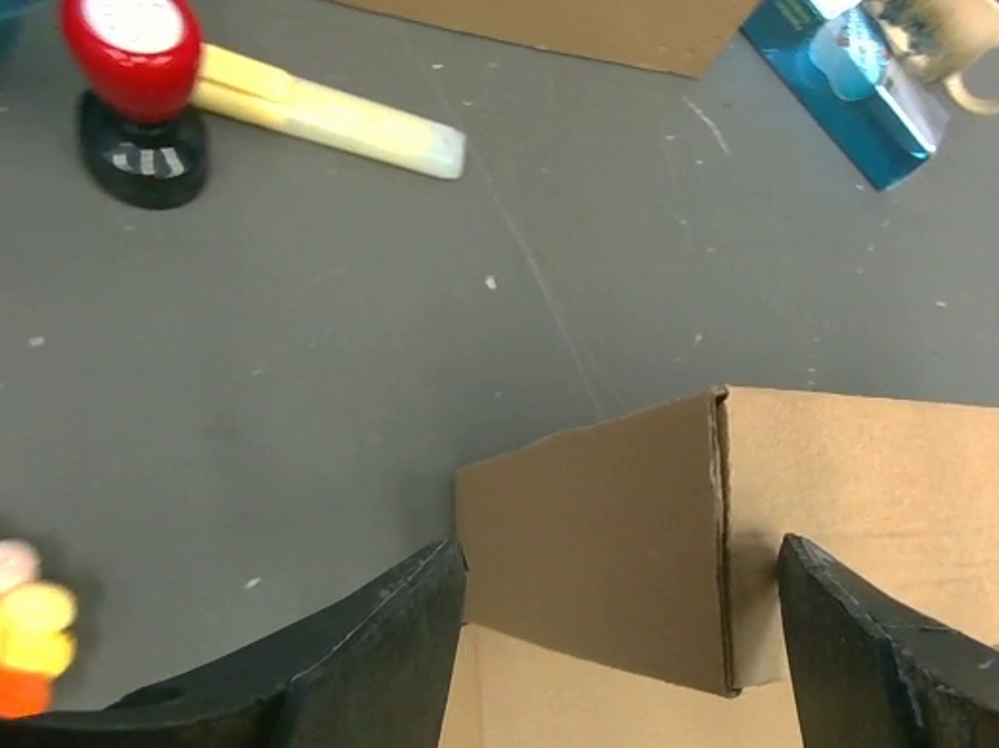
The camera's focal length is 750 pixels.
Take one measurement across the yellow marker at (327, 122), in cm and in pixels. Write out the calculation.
Physical size ≈ 2.2 cm
Edges: (321, 143), (338, 93)
Apparent size = √((338 - 321)² + (143 - 93)²) = 53 px
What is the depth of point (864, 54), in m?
0.447
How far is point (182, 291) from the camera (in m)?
0.272
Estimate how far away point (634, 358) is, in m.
0.366
